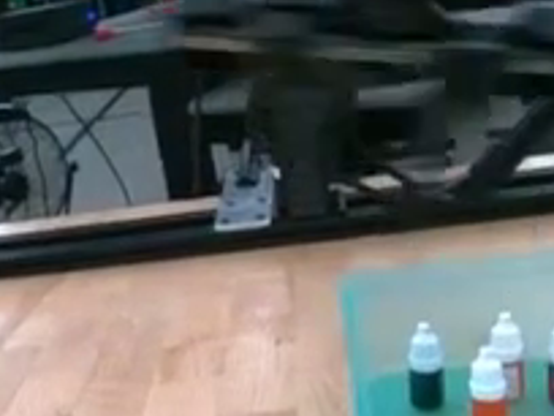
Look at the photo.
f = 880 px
which one closer to camera, pixel column 248, row 202 or pixel column 463, row 411?
Pixel column 463, row 411 is in front.

Is pixel column 541, row 237 nearer the camera than pixel column 126, row 164 is? (yes/no)
yes

If I'm looking through this camera, how far away is pixel column 80, row 300? Measure in mm.
About 716 millimeters.

Which of these is closer to the viewer: pixel column 213, row 9 or pixel column 12, row 316?
Pixel column 213, row 9 is in front.

